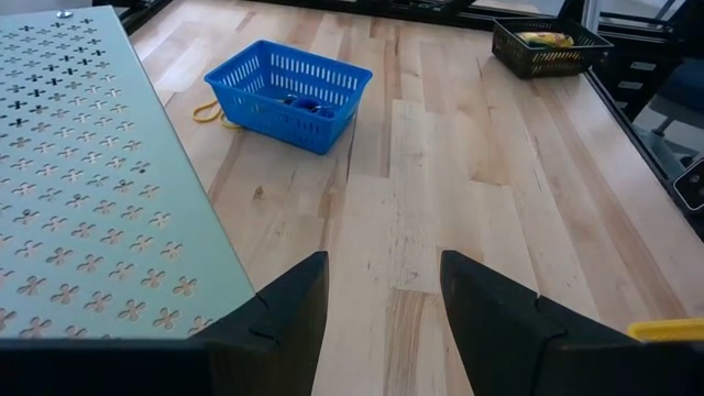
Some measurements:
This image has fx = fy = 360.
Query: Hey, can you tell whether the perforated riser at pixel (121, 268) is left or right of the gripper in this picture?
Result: left
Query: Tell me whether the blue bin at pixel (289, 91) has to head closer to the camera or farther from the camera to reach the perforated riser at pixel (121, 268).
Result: closer
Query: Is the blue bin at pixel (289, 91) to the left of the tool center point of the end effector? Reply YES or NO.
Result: YES
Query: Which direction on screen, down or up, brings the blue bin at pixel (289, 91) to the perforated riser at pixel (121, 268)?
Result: down
